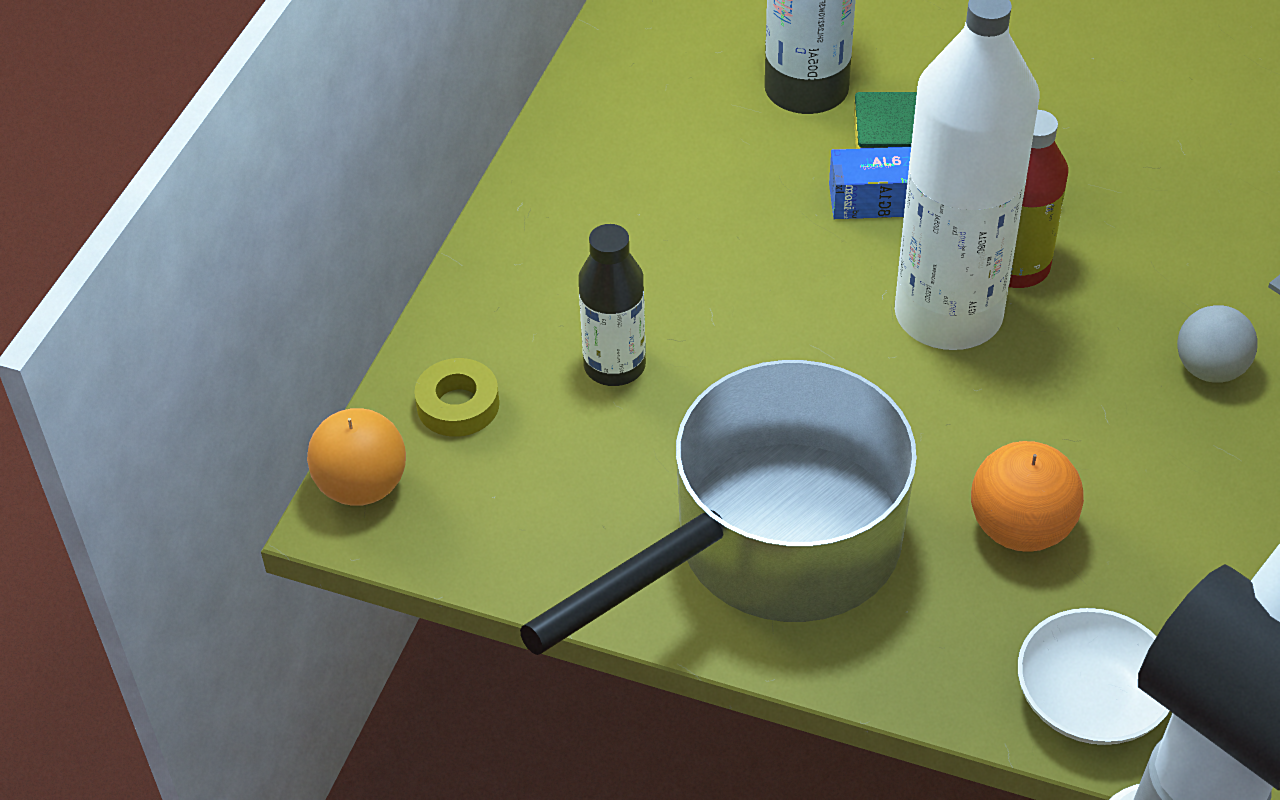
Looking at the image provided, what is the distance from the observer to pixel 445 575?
1.533 meters

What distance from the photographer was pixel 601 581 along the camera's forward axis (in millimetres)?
1388

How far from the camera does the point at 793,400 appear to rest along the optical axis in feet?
5.134

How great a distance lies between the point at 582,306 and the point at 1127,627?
469mm

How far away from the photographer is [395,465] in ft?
5.075

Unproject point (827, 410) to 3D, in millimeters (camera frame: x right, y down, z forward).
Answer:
(140, 8, 1565)

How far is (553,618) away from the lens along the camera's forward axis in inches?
53.48

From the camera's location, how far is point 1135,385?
1.639 metres

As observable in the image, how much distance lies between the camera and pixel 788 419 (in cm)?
158.1

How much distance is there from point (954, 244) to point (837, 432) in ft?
0.549

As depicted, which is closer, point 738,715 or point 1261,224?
point 1261,224

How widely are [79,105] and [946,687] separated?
78.73 inches

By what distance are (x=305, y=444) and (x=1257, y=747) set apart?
1274 mm

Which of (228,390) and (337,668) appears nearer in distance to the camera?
(228,390)

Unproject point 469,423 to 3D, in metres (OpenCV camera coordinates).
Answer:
(-0.131, 0.018, 1.611)

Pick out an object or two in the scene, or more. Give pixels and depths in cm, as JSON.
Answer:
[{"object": "bottle", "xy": [612, 309], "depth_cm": 158.3}]

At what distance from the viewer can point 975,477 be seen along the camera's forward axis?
1.522m

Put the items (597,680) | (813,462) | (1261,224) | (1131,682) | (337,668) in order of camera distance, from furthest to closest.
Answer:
1. (597,680)
2. (337,668)
3. (1261,224)
4. (813,462)
5. (1131,682)
